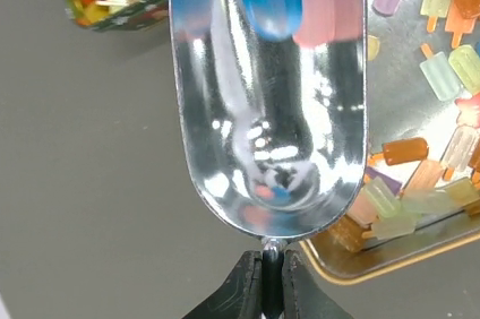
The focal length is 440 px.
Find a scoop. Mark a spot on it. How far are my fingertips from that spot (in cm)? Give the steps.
Where the fingertips would meet: at (272, 263), depth ≈ 14.9 cm
Scoop: at (272, 110), depth ≈ 12.6 cm
Forward = object depth - fingertip depth = 12.6 - 14.9 = -2.3 cm
Right of the fingertips ≈ 0.0 cm
Down from the fingertips ≈ -4.7 cm
Straight-line distance = √(forward² + right² + down²) = √((-2.3)² + 0.0² + (-4.7)²) = 5.2 cm
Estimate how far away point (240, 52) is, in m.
0.122
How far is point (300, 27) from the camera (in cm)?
11.9
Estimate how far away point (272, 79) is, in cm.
12.4
